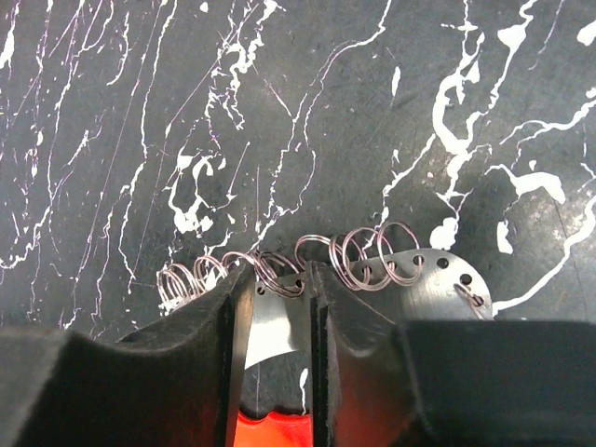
Relative to the camera, the spot at pixel (134, 32) is deeper than the spot at pixel (444, 299) by 6.1 cm.
Of the two, the spot at pixel (30, 83) and the spot at pixel (273, 345), the one nearest the camera is the spot at pixel (273, 345).
The spot at pixel (209, 233) is at a depth of 18.1 cm.
Depth comparison of the spot at pixel (358, 328) and the spot at pixel (61, 75): the farther is the spot at pixel (61, 75).
The spot at pixel (61, 75) lies at a distance from the spot at pixel (30, 83) of about 3.3 cm.
